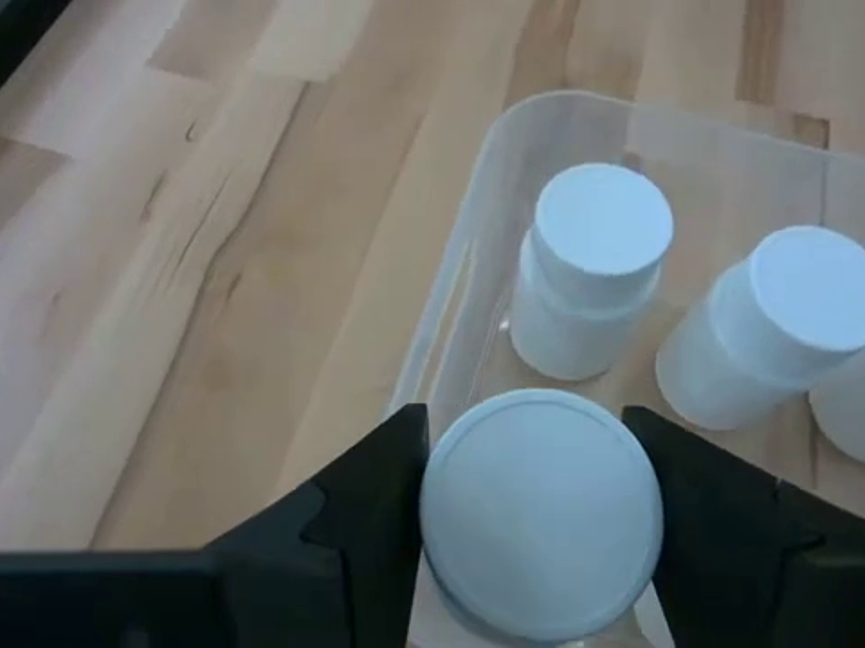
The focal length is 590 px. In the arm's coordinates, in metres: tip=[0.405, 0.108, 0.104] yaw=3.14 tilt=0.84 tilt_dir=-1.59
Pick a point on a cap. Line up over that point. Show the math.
Cap: pixel (514, 452)
Going straight down, the gripper lands at: (527, 430)
Gap right in the picture ≈ -0.004 m
Gap up in the picture ≈ -0.009 m
Picture right, in the arm's axes = (cos(yaw), sin(yaw)) = (cos(3.14), sin(3.14)) = (-1.000, 0.002)
Picture up, in the arm's axes = (-sin(yaw), cos(yaw)) = (-0.002, -1.000)
Move = gap right * picture right + gap up * picture up = -0.004 * (-1.000, 0.002) + (-0.009) * (-0.002, -1.000) = (0.004, 0.009) m
Goal = tip + move = (0.405, 0.108) + (0.004, 0.009) = (0.409, 0.117) m
Length of the move = sqrt(0.004^2 + 0.009^2) = 0.010 m
Lined up already (within 0.02 m)? 0.010 < 0.02, so yes
